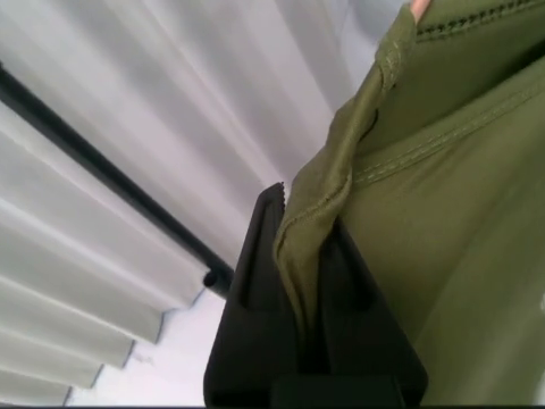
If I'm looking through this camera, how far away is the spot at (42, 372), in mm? About 1331mm.
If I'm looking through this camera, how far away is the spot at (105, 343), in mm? About 1402mm.
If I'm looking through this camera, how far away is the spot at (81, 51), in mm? About 814mm.
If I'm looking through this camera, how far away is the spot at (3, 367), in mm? About 1233mm.
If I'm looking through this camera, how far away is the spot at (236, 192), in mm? About 1232mm.
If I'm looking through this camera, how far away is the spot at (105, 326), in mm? About 1353mm.
